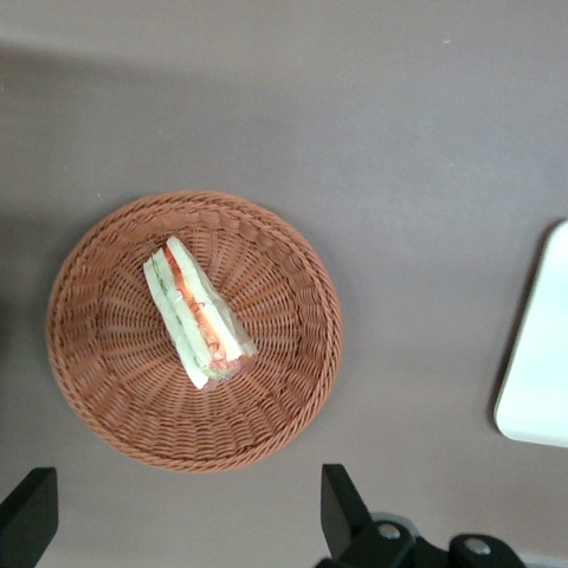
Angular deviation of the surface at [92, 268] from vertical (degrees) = 31
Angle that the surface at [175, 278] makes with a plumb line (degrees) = 38
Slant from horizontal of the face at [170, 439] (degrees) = 56
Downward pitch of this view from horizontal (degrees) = 77
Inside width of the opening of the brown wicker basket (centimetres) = 27
